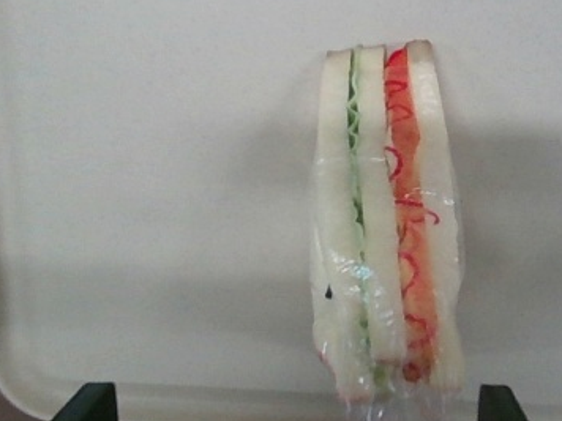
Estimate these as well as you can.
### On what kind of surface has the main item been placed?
A pale, off-white tray-like surface

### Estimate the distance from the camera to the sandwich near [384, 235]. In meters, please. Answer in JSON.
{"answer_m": 0.218}

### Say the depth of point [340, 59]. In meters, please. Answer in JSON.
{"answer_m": 0.258}

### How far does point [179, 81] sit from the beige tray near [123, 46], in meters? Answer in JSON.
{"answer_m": 0.028}

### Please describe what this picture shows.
The picture shows a sandwich in clear plastic wrapping, with green and reddish-orange fillings between slices of white bread, lying on a pale tray-like surface with two dark gripper tips visible at the bottom edge.

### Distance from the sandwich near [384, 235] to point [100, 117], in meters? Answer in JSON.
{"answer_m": 0.145}

